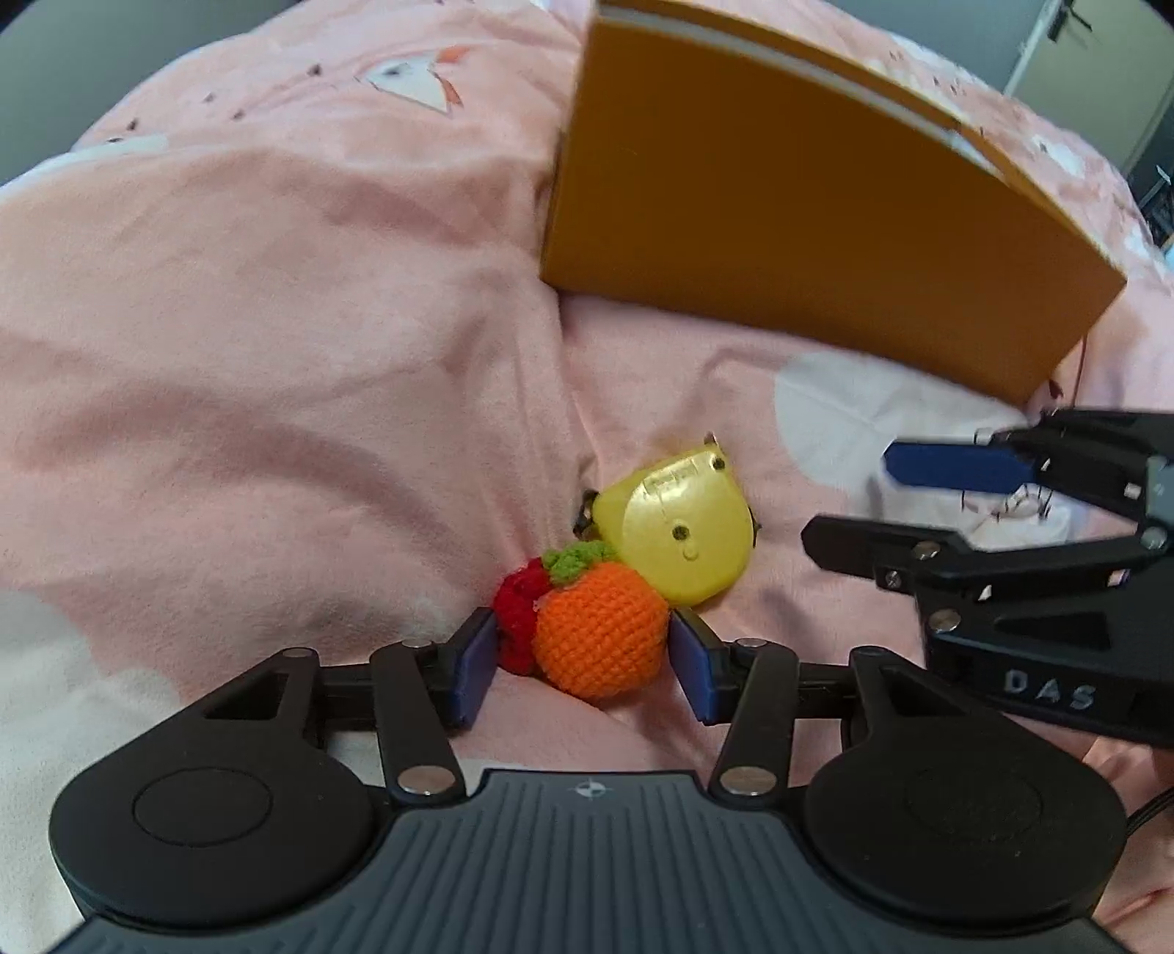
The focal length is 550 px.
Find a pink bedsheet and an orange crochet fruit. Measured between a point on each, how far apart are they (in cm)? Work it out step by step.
Pink bedsheet: at (299, 395), depth ≈ 11.4 cm
Orange crochet fruit: at (601, 630), depth ≈ 13.7 cm
Gap across the image ≈ 9.2 cm
Depth gap = 13.7 − 11.4 = 2.3 cm
Total distance = √(gap across the image² + depth gap²) = √(9.2² + 2.3²) = 9.5 cm
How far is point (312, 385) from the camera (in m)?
0.116
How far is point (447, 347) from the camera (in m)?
0.149
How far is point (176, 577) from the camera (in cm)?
8.3
